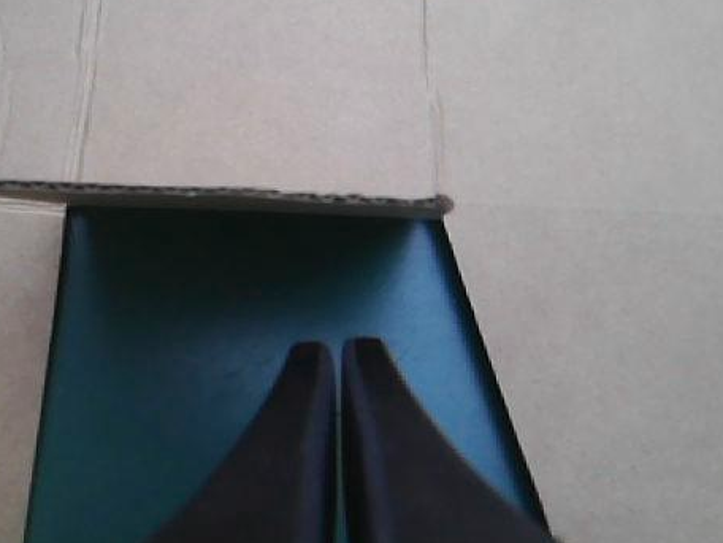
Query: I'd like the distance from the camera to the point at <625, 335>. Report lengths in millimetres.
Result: It's about 229 millimetres away.
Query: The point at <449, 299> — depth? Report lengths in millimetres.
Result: About 226 millimetres from the camera.
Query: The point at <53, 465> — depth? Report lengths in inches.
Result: 7.9 inches or so.
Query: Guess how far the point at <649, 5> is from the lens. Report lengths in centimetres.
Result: It's about 25.3 centimetres away.
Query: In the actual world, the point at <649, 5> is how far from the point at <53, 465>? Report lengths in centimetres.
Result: About 22.3 centimetres apart.
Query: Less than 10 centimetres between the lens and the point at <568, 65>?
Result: No
